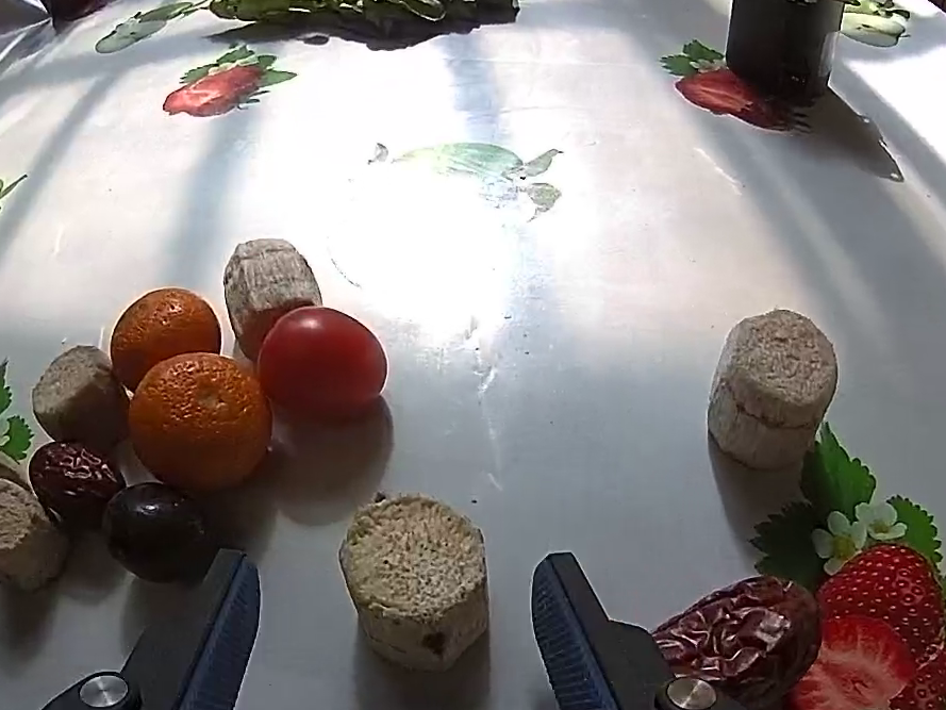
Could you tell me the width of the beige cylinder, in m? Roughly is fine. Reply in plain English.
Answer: The beige cylinder is approximately 0.03 m in width.
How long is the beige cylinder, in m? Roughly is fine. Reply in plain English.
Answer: From one end to the other, the beige cylinder is roughly 0.04 m.
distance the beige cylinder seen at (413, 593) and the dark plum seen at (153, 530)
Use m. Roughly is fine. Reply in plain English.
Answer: A straight line from the beige cylinder to the dark plum would be 0.06 m long.
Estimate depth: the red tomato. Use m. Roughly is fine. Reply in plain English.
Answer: The estimated depth of the red tomato from the camera is 0.16 m.
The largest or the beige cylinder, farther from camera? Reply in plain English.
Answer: Between the largest and the beige cylinder, the object deeper in the scene is the largest.
